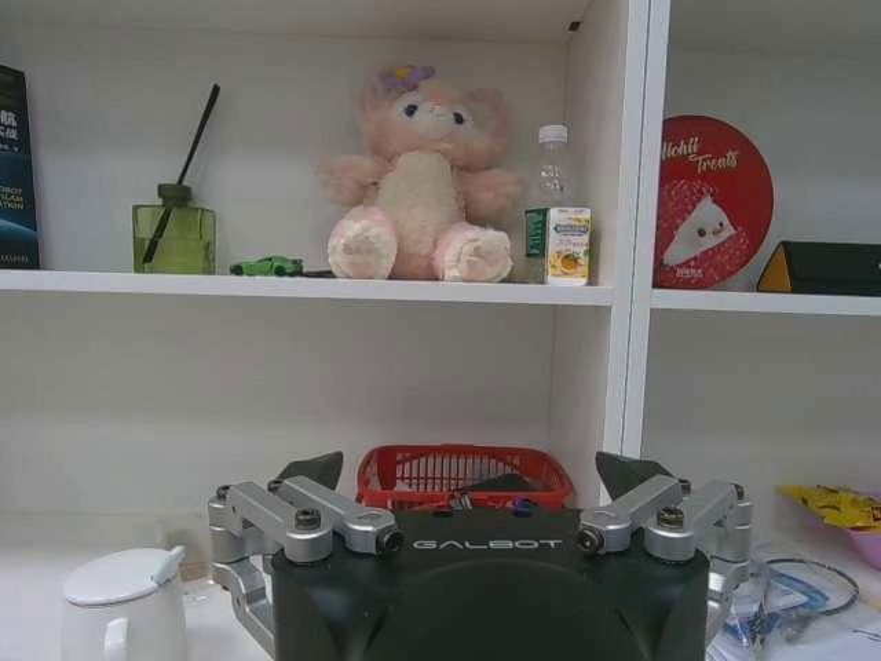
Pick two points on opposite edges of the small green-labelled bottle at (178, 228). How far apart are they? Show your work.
Physical size: about 10.0 cm
Endpoints: (134, 228), (215, 228)
Size in the image = 215 - 134 = 81 px
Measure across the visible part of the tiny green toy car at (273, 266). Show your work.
Physical size: about 7.7 cm
Endpoints: (230, 266), (302, 266)
Size in the image = 302 - 230 = 72 px
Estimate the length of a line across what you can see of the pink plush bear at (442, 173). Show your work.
Physical size: about 22.6 cm
Endpoints: (321, 170), (514, 176)
Size in the image = sqrt((514 - 321)^2 + (176 - 170)^2) = 193 px
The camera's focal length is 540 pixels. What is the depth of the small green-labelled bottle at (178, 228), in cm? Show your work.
Distance = focal length * physical size / size in the image = 540 * 10.0 / 81 = 66.7 cm
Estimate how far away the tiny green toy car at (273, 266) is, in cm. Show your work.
Distance = focal length * physical size / size in the image = 540 * 7.7 / 72 = 57.8 cm
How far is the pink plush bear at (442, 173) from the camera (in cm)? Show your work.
Distance = focal length * physical size / size in the image = 540 * 22.6 / 193 = 63.2 cm
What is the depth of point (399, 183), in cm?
62.6
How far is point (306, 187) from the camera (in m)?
0.730
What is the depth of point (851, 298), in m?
0.525
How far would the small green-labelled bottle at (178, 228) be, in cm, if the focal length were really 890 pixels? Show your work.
Distance = focal length * physical size / size in the image = 890 * 10.0 / 81 = 109.9 cm
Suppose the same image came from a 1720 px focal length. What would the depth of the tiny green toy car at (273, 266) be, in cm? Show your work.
Distance = focal length * physical size / size in the image = 1720 * 7.7 / 72 = 183.9 cm
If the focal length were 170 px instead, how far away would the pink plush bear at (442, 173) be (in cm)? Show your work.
Distance = focal length * physical size / size in the image = 170 * 22.6 / 193 = 19.9 cm
